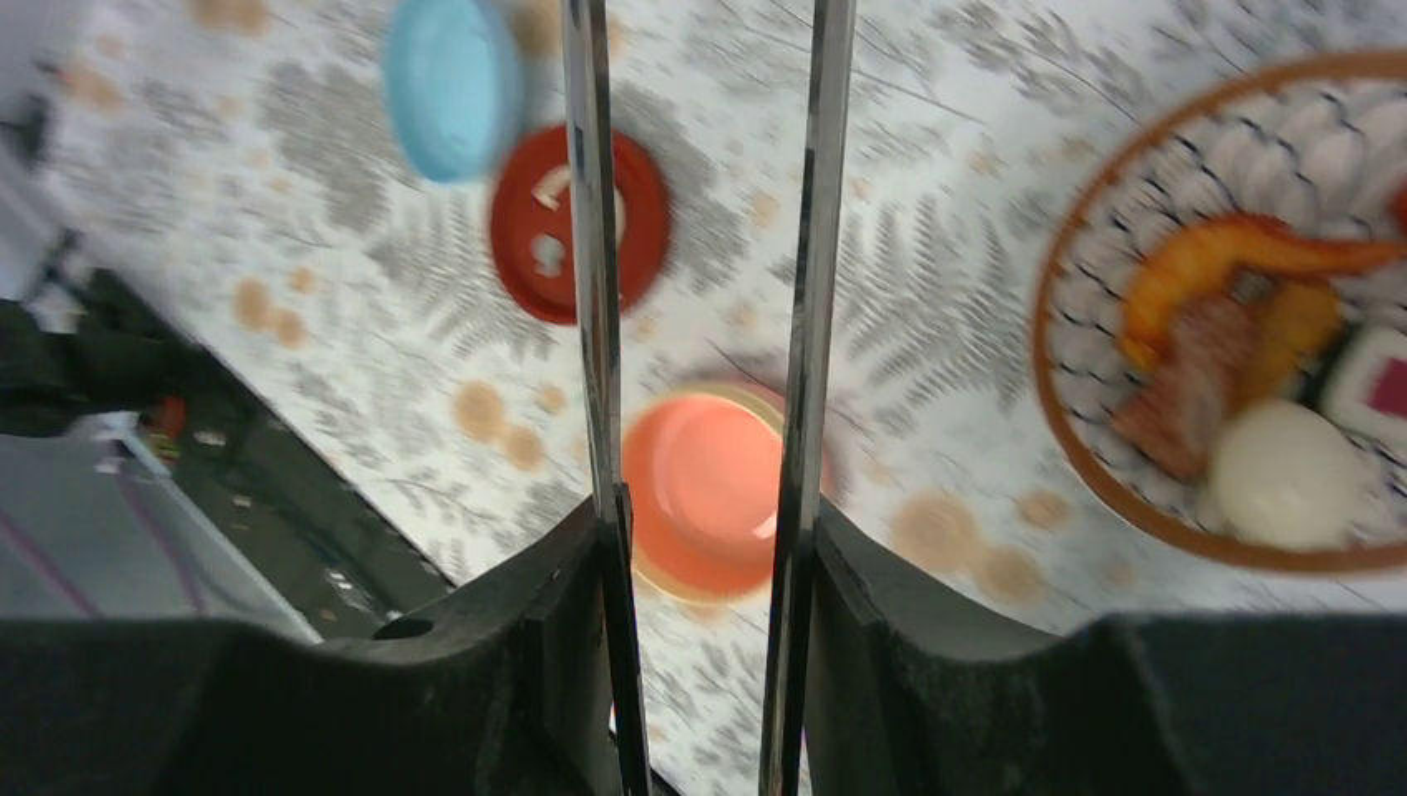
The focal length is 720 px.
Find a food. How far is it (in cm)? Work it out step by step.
Position in the image: (1286, 471)
Opposite edges: (1264, 545), (1309, 410)
Apparent span = √((1309 − 1264)² + (545 − 410)²) = 142 px
Physical span ≈ 5.9 cm
Distance = focal length × physical span / apparent span = 720 × 5.9 / 142 = 29.9 cm
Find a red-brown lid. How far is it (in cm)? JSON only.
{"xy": [530, 214], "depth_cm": 41.9}
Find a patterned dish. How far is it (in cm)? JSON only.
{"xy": [1281, 148], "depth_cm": 29.1}
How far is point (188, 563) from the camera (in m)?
0.587
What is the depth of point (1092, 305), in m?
0.322
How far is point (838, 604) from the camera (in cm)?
8.5
